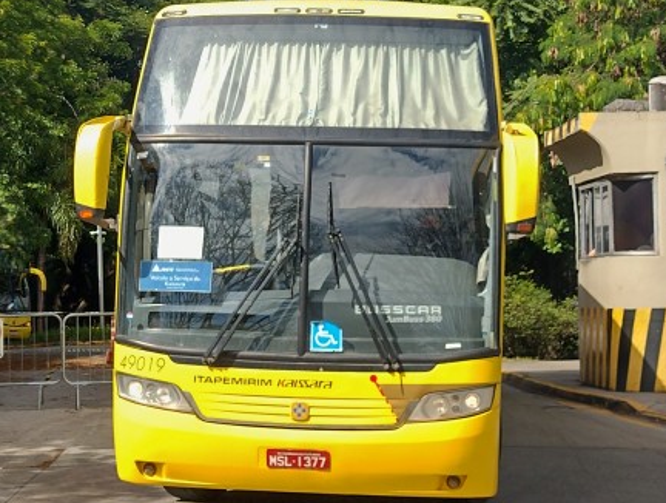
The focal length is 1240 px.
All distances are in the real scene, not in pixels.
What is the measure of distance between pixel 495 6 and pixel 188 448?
24.1 meters

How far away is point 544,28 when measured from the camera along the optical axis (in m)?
30.4

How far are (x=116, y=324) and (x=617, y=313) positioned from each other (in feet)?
38.1

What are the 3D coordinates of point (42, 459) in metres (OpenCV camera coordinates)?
(-2.82, 2.02, 11.91)

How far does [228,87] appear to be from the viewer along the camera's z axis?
28.4ft

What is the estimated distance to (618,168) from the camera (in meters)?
18.4

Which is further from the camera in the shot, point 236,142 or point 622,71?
point 622,71

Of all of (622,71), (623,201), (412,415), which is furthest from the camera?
(622,71)

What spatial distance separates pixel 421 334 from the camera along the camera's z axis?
802 cm

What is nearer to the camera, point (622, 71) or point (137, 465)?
point (137, 465)

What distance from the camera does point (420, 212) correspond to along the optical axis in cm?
830

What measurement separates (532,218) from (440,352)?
42.6 inches

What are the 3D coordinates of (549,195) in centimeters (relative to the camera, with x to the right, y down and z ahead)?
(493, -128, 2832)

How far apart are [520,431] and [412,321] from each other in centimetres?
690

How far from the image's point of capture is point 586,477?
11.0 m

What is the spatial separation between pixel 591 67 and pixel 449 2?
7392 millimetres

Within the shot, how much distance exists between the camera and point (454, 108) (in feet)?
28.2

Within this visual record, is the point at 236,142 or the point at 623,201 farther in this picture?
the point at 623,201

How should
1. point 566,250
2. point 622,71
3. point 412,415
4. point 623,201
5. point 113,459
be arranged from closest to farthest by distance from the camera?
point 412,415, point 113,459, point 623,201, point 622,71, point 566,250

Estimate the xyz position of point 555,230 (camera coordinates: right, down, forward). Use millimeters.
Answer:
(4962, -463, 27703)

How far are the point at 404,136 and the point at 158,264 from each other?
189 cm

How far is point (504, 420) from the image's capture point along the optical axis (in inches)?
632

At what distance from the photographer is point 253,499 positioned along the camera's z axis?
9.79 m
